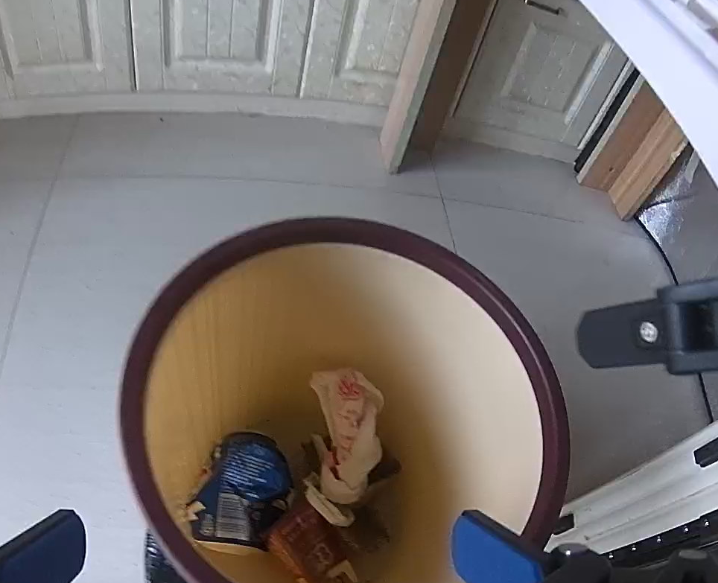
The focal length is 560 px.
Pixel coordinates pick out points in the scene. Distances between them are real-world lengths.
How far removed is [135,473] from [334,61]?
1022 mm

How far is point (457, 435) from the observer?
1.315 ft

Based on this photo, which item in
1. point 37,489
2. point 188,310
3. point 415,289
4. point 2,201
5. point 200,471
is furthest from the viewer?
point 2,201

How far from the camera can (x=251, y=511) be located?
0.427 meters

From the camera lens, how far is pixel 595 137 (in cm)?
124.7

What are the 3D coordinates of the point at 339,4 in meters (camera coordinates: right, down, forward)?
(-0.017, -0.556, 0.972)

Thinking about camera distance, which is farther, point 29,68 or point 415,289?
point 29,68

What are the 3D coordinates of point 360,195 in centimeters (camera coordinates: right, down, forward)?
(0.5, -19.1, 109.9)

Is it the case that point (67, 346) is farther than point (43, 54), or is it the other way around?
point (43, 54)

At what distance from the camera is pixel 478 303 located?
347mm

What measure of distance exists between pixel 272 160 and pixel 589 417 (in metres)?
0.781

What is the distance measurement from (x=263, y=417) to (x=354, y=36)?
844 mm

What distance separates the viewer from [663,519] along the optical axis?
464 millimetres

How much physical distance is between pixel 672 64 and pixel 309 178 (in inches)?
32.85

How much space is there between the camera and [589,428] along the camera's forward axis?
0.918 metres

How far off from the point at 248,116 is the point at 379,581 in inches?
39.83

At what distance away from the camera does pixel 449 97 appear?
1.103 metres

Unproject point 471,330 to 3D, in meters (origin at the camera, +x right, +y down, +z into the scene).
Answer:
(0.074, 0.024, 0.361)

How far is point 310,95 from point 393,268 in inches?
35.32

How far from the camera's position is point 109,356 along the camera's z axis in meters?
0.784

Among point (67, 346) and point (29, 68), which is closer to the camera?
point (67, 346)

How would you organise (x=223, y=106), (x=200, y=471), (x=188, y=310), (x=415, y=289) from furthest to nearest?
(x=223, y=106), (x=200, y=471), (x=415, y=289), (x=188, y=310)

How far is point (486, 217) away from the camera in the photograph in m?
1.151
